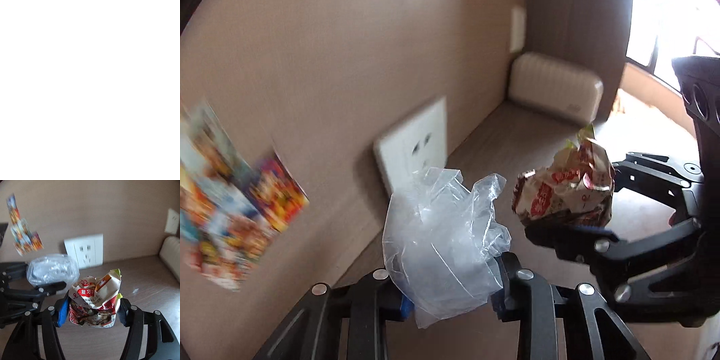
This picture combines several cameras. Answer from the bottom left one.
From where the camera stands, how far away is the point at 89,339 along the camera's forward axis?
10.7 cm

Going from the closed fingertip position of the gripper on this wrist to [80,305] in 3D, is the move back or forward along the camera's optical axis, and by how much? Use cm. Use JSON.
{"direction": "back", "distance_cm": 4.9}

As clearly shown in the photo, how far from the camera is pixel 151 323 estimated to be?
1.92 inches

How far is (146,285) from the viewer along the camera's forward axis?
0.169 metres

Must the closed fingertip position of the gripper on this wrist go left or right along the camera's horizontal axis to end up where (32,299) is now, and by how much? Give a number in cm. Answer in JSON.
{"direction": "left", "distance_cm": 8.1}

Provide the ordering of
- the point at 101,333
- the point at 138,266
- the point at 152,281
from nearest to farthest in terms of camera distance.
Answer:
1. the point at 101,333
2. the point at 152,281
3. the point at 138,266

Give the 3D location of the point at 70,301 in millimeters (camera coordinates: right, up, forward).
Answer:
(-23, -37, 92)

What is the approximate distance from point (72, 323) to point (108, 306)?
0.321 feet

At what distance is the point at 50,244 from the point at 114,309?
181mm

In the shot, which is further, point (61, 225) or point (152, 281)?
point (152, 281)

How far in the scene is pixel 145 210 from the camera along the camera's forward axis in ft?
0.441

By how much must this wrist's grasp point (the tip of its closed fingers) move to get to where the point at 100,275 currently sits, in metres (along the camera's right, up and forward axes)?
(0.019, 0.024, 0.077)

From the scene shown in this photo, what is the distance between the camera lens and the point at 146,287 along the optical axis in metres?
0.164

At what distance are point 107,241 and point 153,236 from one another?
15.3cm

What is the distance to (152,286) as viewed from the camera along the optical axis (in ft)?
0.537

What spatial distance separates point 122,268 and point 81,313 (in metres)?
0.172

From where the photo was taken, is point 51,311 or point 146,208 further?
point 146,208

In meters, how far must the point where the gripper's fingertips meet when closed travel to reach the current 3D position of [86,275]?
0.086

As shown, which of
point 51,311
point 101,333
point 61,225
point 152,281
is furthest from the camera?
point 152,281

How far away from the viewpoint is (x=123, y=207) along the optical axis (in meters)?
0.134

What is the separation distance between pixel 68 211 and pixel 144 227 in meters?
0.187

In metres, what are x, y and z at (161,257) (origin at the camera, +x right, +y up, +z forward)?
(0.249, 0.044, 0.215)

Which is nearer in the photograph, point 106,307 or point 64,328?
point 106,307

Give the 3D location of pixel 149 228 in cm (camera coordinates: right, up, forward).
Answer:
(16.0, 11.5, 16.8)

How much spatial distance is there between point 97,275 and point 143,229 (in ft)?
0.571

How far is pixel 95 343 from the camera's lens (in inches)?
3.96

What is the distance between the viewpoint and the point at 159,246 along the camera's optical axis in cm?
21.4
